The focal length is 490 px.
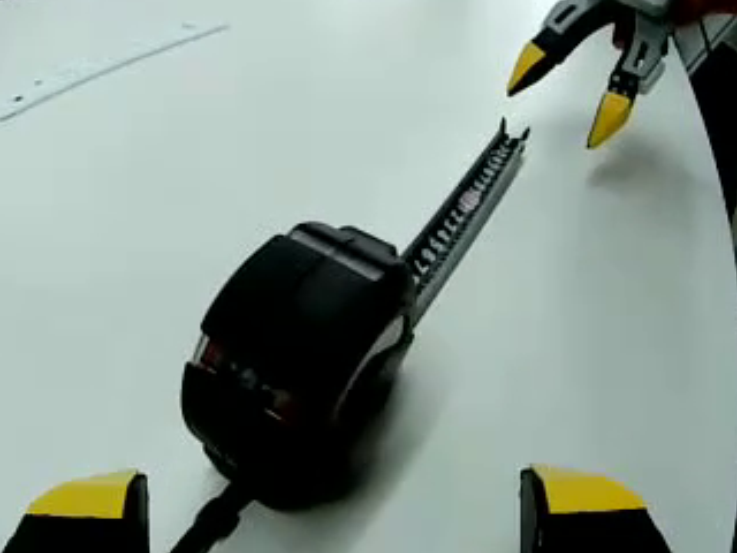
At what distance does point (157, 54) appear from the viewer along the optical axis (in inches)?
16.89

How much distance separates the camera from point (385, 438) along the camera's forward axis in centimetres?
18.8

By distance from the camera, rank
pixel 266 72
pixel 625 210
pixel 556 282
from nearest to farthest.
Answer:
1. pixel 556 282
2. pixel 625 210
3. pixel 266 72

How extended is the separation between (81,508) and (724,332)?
33.1 centimetres

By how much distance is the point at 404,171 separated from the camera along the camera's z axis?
322mm

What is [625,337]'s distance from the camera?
0.239 metres

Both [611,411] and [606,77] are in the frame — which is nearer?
[611,411]

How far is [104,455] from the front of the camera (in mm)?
162

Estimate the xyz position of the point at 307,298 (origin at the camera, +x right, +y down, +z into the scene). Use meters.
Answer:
(-0.016, 0.006, 0.125)

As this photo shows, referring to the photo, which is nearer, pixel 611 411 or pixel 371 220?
pixel 611 411

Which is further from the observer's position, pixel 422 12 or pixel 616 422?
pixel 422 12

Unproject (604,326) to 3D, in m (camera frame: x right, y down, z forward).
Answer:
(0.129, 0.029, 0.244)

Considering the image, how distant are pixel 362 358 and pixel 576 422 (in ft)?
0.419

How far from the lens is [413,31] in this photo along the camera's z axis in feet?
1.842

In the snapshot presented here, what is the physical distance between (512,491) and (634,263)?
0.607ft

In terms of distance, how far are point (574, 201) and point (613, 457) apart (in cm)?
19.5

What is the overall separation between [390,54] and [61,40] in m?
0.401

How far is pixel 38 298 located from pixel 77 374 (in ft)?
0.182

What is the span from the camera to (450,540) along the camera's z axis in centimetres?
16.0

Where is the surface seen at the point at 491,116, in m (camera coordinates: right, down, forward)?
(0.110, -0.140, 0.405)

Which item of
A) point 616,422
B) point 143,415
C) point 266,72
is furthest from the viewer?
point 266,72

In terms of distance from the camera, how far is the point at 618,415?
0.204 m

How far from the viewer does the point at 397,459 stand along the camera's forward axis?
0.595 ft
